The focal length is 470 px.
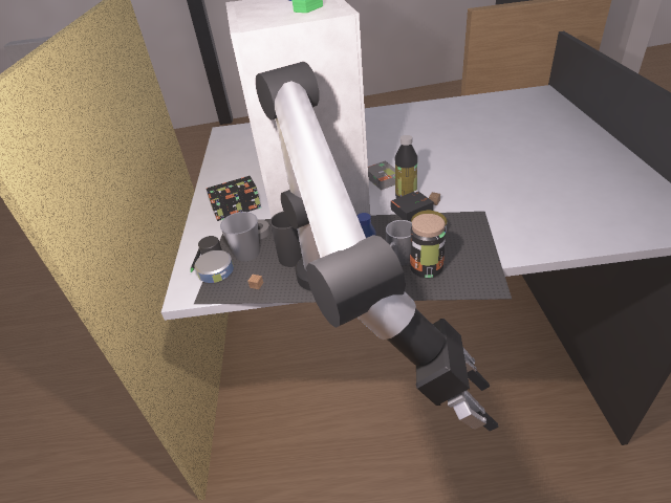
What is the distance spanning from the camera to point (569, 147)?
1.399 m

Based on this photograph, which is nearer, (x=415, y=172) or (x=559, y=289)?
(x=415, y=172)

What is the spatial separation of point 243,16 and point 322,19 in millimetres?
183

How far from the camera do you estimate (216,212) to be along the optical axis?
49.42 inches

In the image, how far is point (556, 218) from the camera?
1.144 metres

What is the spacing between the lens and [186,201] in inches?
70.73

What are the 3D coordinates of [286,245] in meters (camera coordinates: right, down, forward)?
(-0.110, -0.013, 1.056)

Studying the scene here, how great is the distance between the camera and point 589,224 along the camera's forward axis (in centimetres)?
111.4

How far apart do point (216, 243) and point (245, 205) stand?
192 mm

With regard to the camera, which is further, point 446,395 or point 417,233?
point 417,233

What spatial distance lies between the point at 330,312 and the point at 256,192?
0.821m

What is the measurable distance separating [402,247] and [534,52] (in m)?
1.556

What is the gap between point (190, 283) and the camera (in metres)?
1.087

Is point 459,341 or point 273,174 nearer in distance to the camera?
point 459,341

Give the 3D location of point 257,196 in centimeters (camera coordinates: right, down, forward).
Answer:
(-21.3, -15.0, 127.8)

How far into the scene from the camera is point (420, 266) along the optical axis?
1.003m

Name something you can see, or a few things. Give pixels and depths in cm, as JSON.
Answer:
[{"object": "box", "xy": [382, 175], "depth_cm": 131.8}, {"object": "bottle", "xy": [406, 168], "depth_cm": 119.3}, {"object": "cup", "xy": [244, 240], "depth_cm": 107.9}, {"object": "can", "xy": [214, 266], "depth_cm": 106.9}]

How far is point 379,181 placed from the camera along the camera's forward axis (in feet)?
4.285
